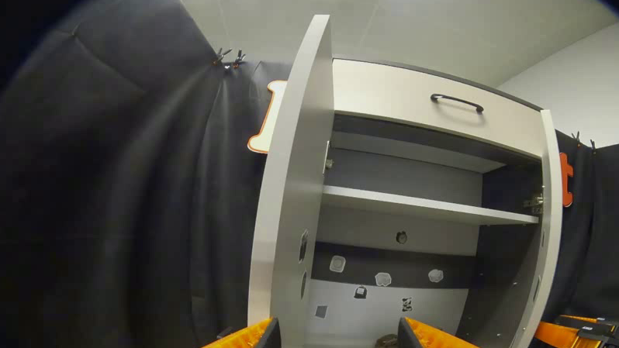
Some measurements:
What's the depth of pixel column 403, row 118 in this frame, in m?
0.417
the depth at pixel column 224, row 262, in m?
0.668
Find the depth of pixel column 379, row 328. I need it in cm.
53.5
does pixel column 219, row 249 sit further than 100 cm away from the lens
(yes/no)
No.
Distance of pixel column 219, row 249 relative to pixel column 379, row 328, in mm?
533
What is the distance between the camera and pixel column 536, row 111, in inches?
15.6
